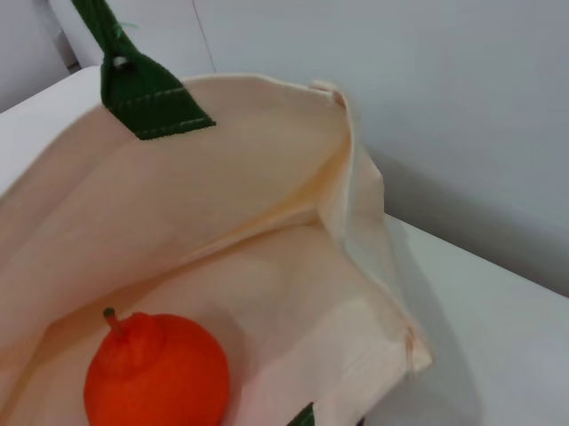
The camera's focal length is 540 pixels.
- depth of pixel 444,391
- 31.8 cm
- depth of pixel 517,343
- 33.1 cm
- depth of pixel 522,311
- 34.7 cm
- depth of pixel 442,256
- 39.3 cm
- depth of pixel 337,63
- 42.6 cm
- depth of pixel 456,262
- 38.6 cm
